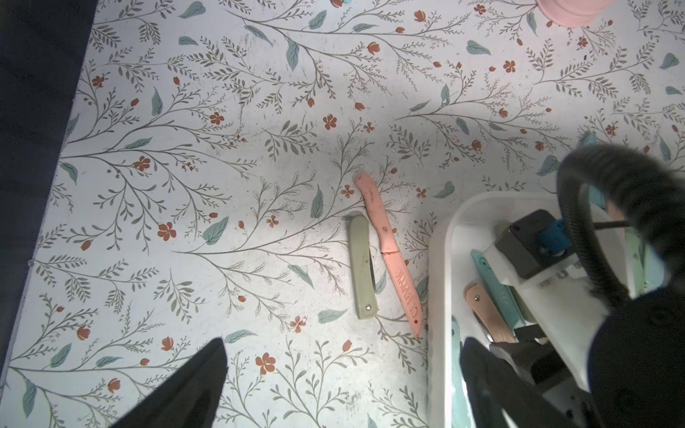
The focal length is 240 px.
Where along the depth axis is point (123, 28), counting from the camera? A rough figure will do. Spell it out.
eleven inches
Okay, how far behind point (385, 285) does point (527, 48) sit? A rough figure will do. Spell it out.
two inches
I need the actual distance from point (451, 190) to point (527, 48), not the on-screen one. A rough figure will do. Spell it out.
eight inches
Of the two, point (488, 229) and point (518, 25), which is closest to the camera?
point (488, 229)
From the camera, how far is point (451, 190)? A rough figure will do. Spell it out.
eleven inches
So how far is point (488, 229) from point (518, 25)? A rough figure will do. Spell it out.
ten inches
